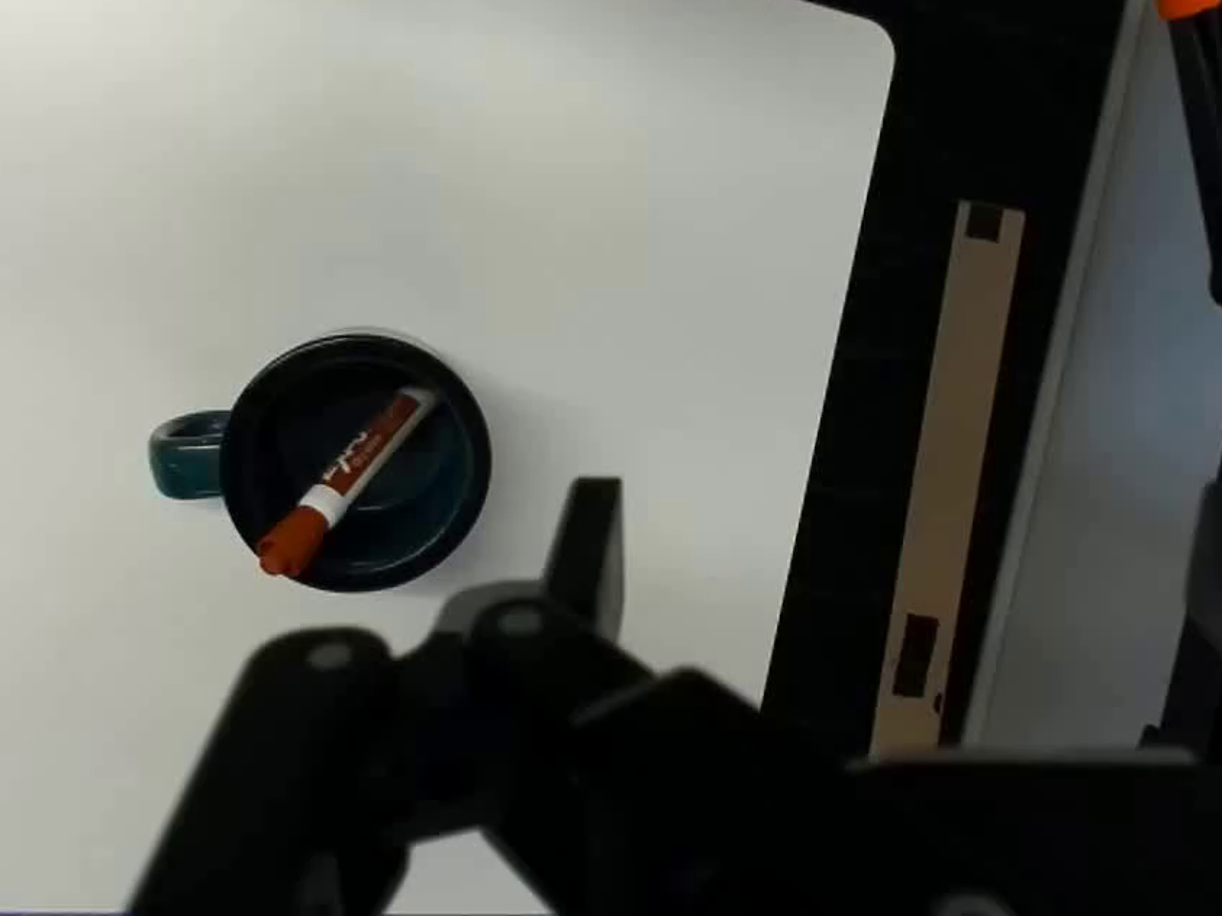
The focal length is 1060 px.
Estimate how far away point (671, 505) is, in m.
0.561
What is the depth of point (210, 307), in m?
0.483
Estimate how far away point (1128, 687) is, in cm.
125.7
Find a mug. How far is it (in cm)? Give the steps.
Location: (247, 454)
Edges: (270, 364), (399, 584)
Apparent size = √((399 - 270)² + (584 - 364)²) = 255 px
Physical size ≈ 10.1 cm
Distance from the camera = focal length · physical size / apparent size = 1060 · 10.1 / 255 = 42.0 cm
